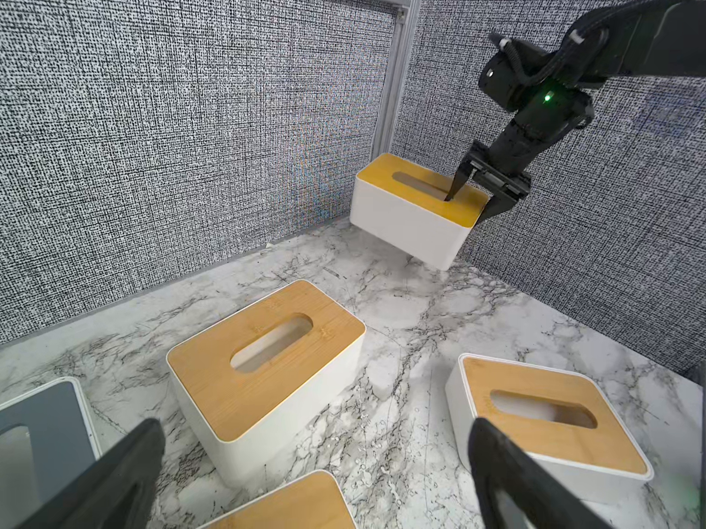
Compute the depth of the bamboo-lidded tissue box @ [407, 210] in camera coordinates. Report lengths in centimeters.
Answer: Roughly 50.0 cm.
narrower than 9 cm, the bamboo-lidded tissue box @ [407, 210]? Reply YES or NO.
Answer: NO.
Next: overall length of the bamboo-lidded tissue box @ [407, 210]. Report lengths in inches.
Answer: Roughly 7.8 in.
